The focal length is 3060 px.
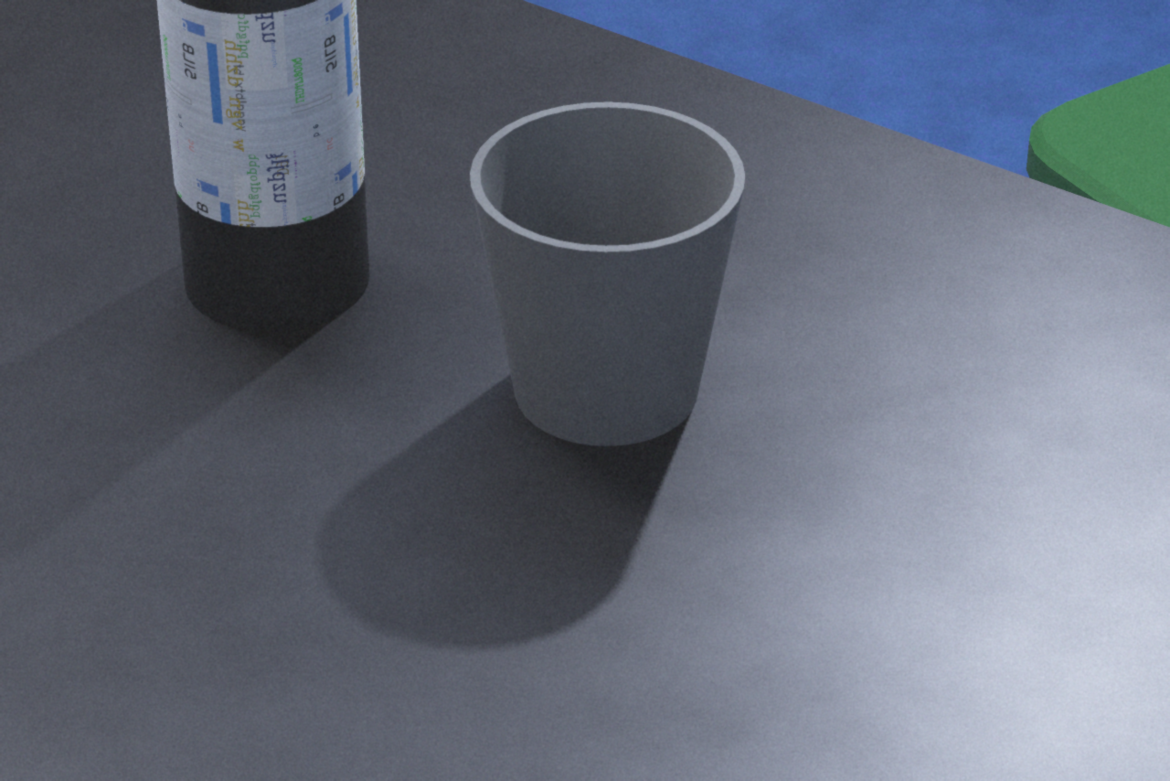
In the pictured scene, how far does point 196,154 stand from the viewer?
93.7cm

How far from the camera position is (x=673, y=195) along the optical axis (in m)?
0.933

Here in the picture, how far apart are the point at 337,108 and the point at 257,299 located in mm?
70

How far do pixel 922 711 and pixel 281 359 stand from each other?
0.246m

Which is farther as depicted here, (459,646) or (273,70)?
(273,70)

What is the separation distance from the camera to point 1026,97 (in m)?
2.488

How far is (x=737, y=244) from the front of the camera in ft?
3.307

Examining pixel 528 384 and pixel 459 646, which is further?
pixel 528 384

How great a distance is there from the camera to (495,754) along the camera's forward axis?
0.815 meters

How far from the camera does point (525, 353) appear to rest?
0.909 meters

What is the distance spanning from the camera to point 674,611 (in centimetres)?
86.1

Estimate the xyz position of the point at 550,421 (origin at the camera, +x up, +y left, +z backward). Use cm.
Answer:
(-0.9, 1.0, -92.2)

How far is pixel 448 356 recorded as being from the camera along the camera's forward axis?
95.8 cm

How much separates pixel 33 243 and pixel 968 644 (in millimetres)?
350

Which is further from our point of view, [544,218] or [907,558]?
[544,218]

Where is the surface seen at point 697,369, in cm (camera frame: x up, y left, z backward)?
(0.6, -3.4, -92.2)

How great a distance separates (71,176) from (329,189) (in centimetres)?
13.5

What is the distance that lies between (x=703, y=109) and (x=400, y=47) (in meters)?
0.117

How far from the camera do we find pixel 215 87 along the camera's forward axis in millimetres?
917

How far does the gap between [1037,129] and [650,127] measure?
697 millimetres

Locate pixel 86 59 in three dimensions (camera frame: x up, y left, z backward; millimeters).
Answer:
(119, 180, -1103)
